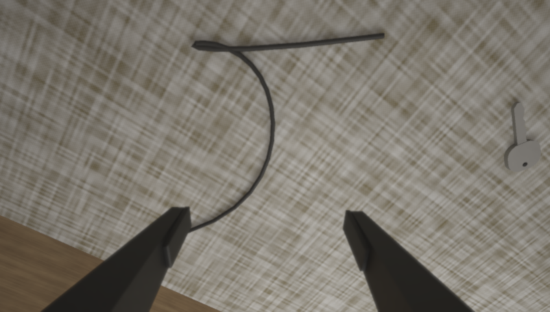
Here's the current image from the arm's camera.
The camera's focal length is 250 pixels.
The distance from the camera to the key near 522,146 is 18.5 centimeters.
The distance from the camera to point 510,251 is 22.7 centimeters.
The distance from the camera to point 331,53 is 16.1 centimeters.
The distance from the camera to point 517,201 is 20.7 centimeters.
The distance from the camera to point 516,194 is 20.5 centimeters.
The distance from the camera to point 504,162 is 19.4 centimeters.
